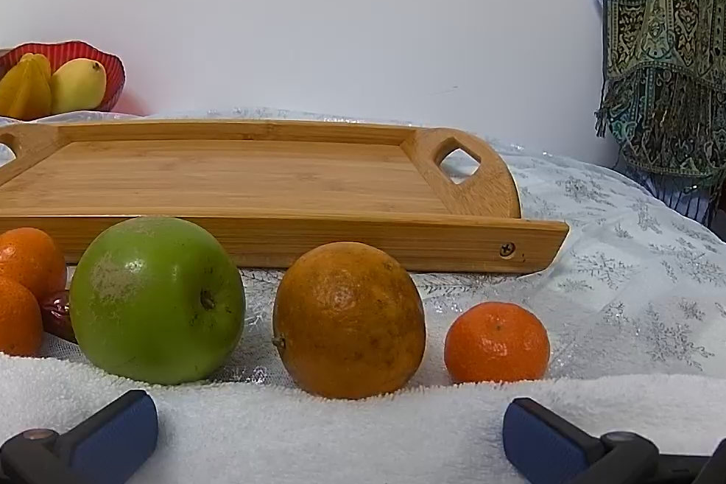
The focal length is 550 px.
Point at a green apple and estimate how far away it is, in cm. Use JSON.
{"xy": [157, 298], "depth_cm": 15.6}
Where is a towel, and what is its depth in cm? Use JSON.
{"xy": [252, 465], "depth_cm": 13.4}
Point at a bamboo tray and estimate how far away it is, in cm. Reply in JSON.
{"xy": [272, 188], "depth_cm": 33.5}
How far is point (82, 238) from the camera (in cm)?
23.9
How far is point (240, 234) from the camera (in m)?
0.242
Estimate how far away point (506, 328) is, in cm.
17.4
